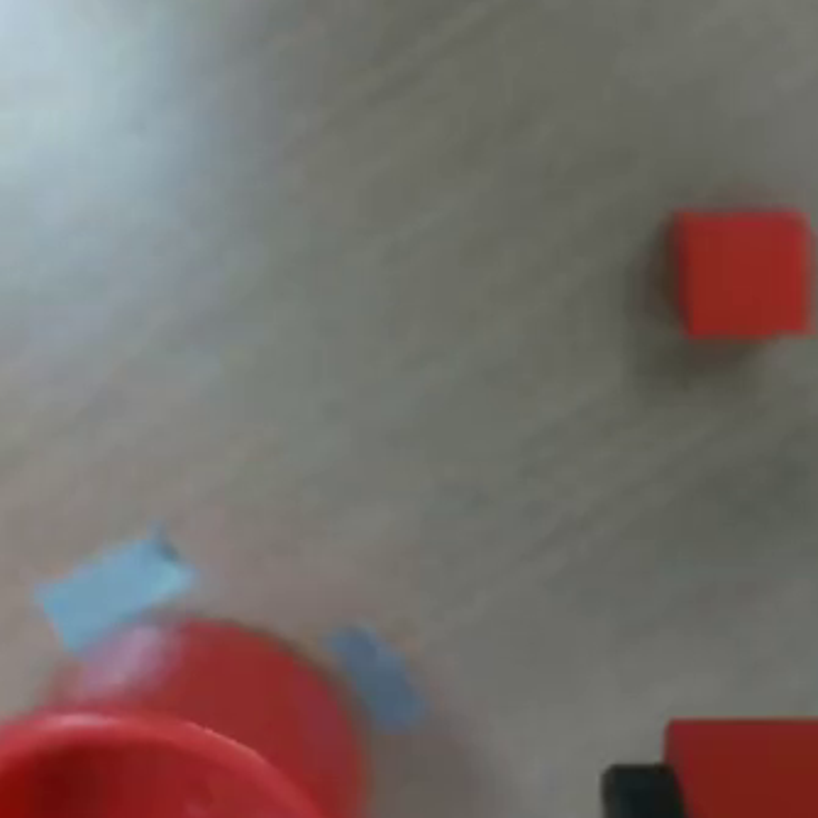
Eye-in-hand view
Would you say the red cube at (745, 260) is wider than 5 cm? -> nope
